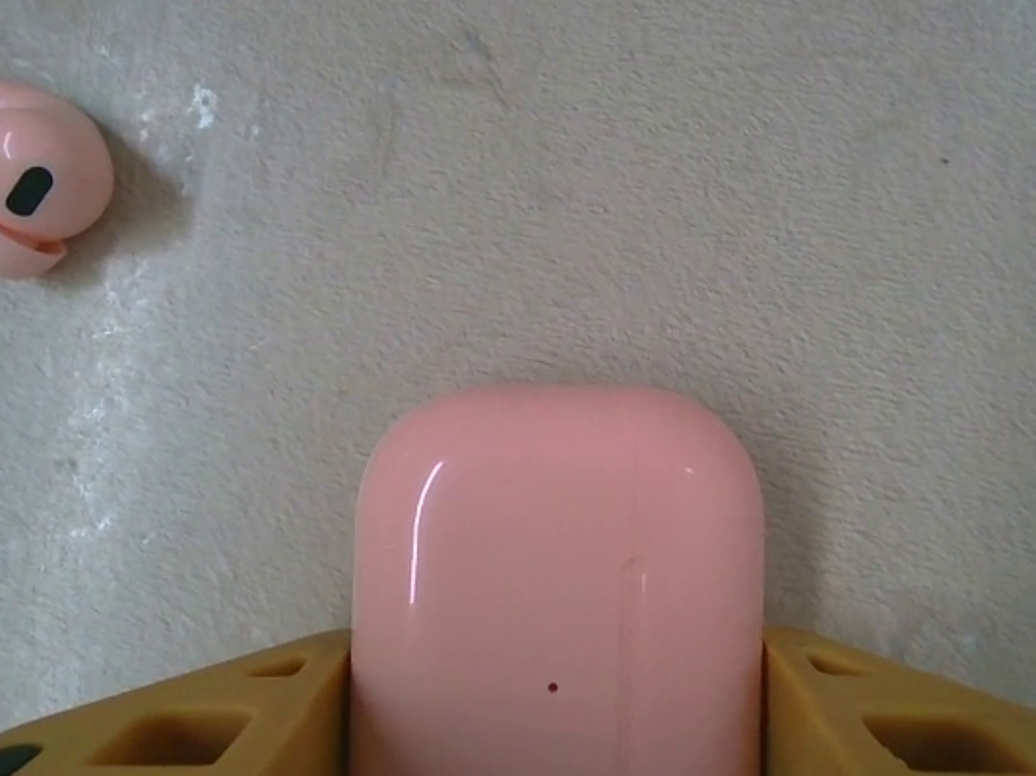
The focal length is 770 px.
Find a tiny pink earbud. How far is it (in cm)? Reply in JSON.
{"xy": [33, 187], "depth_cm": 8.7}
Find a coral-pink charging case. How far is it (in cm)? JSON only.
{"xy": [559, 542], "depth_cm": 7.8}
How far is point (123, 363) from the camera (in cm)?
9.9
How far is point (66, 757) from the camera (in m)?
0.063
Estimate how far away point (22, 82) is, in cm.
10.0
